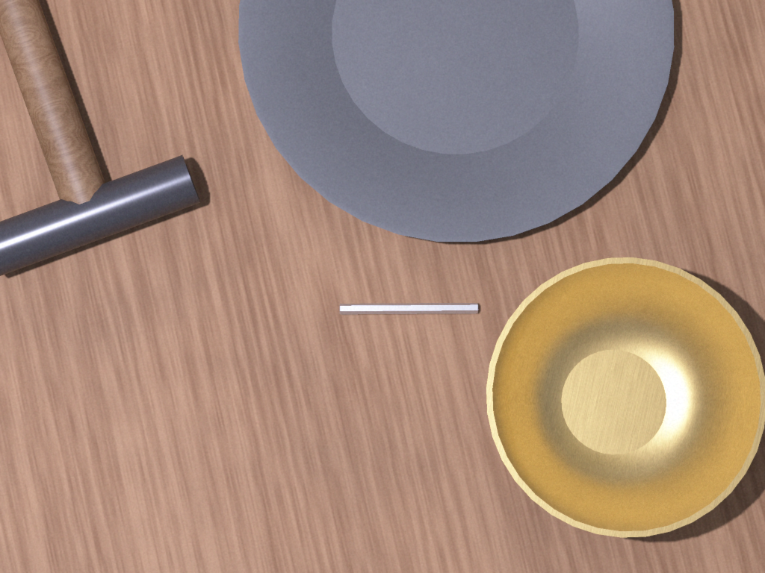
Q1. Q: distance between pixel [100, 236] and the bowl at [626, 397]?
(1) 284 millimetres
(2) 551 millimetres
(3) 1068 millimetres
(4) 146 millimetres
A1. 1

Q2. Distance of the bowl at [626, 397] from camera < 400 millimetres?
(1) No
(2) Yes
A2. 1

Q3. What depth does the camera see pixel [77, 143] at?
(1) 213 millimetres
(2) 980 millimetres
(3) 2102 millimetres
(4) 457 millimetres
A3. 2

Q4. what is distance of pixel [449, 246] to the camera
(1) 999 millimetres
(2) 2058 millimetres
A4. 1

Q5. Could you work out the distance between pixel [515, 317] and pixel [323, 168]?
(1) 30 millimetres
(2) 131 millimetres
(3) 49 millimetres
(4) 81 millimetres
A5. 2

